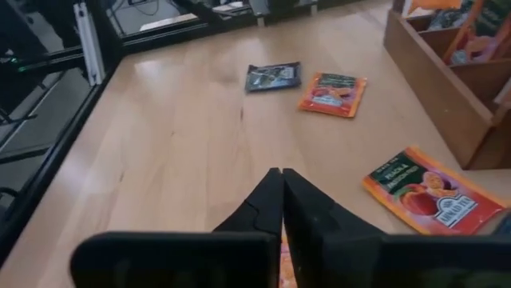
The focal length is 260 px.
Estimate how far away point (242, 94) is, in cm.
35.0
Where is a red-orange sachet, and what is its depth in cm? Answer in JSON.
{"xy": [332, 96], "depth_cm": 30.4}
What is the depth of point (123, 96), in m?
0.411
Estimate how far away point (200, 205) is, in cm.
23.1
